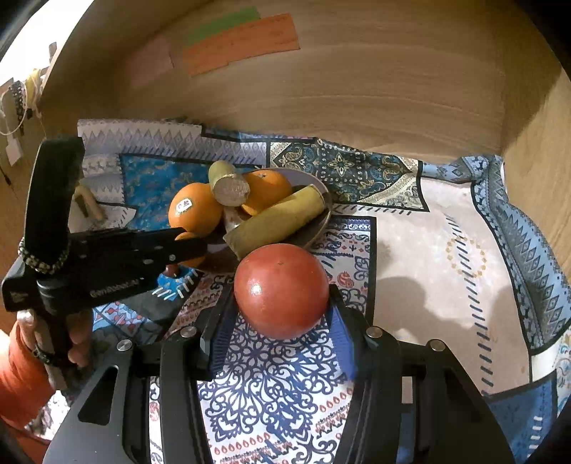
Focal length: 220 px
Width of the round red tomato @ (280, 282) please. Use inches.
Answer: roughly 1.7 inches
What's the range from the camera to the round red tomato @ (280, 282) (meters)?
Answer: The depth is 0.091 meters.
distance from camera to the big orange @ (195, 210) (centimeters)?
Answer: Roughly 21.3 centimeters from the viewpoint.
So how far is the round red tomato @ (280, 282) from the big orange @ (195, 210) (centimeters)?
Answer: Approximately 15.6 centimeters.
